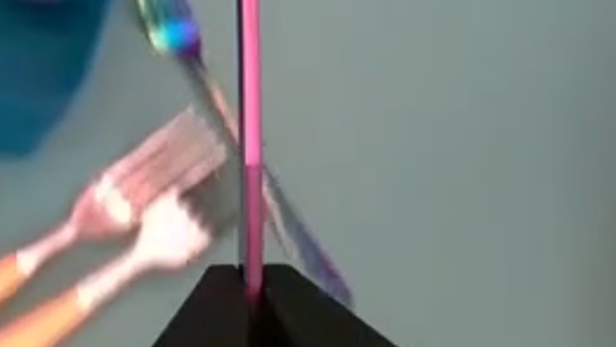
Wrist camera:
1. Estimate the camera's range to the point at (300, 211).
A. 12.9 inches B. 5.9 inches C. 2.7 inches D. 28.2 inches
A
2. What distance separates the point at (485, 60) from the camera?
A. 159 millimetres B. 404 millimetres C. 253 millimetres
B
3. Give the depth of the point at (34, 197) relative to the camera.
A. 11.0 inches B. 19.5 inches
A
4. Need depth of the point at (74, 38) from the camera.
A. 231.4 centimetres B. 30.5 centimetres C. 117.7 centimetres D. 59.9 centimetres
B
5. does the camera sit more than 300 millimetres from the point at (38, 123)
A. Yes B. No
B
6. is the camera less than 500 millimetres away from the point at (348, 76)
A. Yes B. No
A
